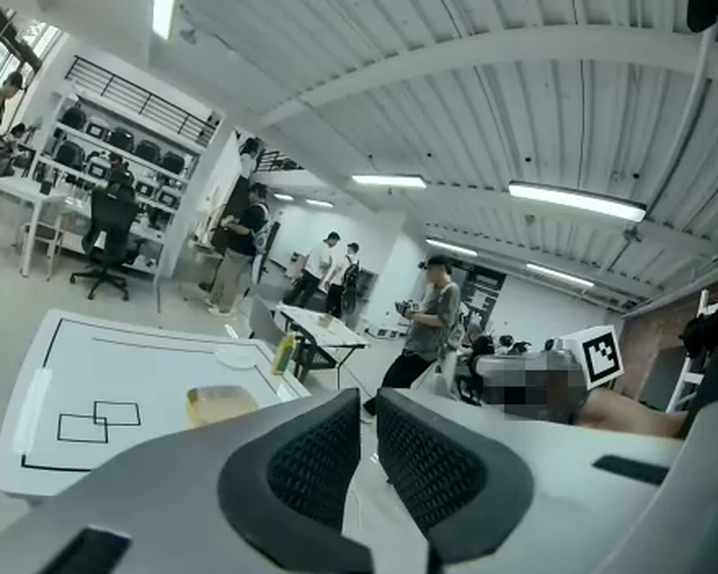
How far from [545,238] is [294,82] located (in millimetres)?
4473

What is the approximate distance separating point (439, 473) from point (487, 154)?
3.112 meters

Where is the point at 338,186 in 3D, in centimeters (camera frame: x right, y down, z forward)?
(-43.8, -210.2, 491.9)

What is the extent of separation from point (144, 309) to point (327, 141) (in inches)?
137.35

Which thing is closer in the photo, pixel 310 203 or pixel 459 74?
pixel 459 74

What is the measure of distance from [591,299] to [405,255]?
4113mm

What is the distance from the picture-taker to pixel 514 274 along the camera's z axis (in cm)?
477.3

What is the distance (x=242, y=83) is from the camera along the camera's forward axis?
258.6 cm

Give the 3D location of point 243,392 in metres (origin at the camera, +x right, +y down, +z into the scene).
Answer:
(-0.321, 0.297, 0.638)

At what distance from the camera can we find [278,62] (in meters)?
2.018

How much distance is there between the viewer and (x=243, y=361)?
85.6 centimetres

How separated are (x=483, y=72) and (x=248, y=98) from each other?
3.295m

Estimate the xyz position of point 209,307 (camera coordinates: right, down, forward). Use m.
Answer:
(-2.076, 0.306, 3.175)

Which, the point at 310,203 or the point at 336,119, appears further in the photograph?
the point at 310,203

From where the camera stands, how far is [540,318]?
4.448m

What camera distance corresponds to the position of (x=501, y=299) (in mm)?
4852

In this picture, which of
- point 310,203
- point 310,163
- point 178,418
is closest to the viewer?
point 178,418

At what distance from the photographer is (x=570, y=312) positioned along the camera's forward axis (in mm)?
4208

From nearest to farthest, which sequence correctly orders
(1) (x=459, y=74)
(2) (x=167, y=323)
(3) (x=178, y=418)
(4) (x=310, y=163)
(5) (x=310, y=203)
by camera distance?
(3) (x=178, y=418) → (1) (x=459, y=74) → (2) (x=167, y=323) → (4) (x=310, y=163) → (5) (x=310, y=203)

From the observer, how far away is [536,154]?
1.953 meters

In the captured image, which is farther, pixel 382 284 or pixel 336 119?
pixel 382 284

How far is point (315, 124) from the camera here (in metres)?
3.208

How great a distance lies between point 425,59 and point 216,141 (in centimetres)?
332.5
